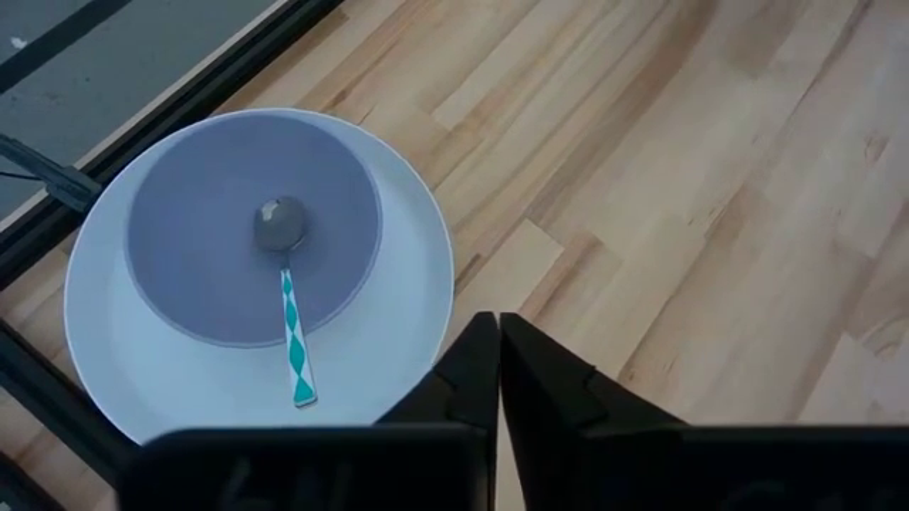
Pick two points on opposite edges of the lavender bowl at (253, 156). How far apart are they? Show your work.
True size ≈ 14.6 cm
Edge pixels: (200, 337), (306, 124)
Size in the image = √((306 − 200)² + (337 − 124)²) = 238 px
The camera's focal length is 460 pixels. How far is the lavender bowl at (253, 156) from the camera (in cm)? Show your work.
Distance from the camera = focal length × true size / size in the image = 460 × 14.6 / 238 = 28.2 cm
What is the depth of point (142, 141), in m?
0.35
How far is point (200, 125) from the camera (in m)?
0.28
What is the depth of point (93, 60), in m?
0.37
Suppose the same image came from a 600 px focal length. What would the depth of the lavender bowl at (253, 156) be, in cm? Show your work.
Distance from the camera = focal length × true size / size in the image = 600 × 14.6 / 238 = 36.8 cm
